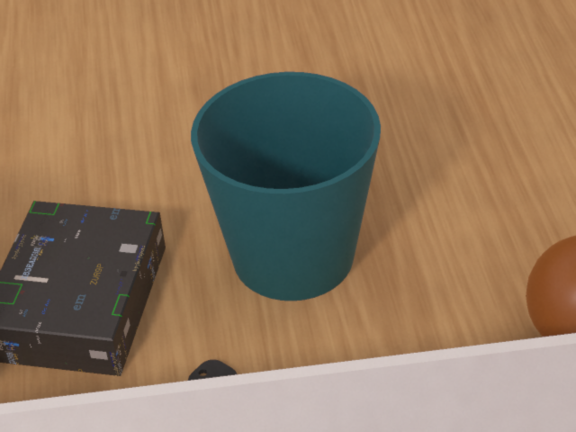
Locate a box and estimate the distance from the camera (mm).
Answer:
[77,286], 573 mm

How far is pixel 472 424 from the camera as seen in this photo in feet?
1.645

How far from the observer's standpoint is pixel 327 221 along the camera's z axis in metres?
0.552

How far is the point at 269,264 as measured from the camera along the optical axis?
1.883 feet

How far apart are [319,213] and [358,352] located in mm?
73

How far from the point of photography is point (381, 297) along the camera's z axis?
0.596 m

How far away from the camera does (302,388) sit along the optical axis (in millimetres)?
472

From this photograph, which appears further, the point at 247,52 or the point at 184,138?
the point at 247,52

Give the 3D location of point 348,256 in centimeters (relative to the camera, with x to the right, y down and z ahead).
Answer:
(3.0, 2.0, 59.3)

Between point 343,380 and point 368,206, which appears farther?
point 368,206

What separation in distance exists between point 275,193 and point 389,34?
0.257 m

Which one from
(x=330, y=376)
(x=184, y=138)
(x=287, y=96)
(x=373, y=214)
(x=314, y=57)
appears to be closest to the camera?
(x=330, y=376)

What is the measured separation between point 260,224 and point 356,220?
5.1cm

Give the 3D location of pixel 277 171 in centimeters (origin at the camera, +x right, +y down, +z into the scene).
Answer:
(-0.5, -2.3, 62.1)

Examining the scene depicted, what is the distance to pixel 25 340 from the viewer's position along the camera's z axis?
560 millimetres

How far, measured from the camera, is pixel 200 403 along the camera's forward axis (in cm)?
47.1

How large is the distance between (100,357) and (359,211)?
0.138 meters

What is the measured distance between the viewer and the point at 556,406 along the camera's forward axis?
0.500 meters
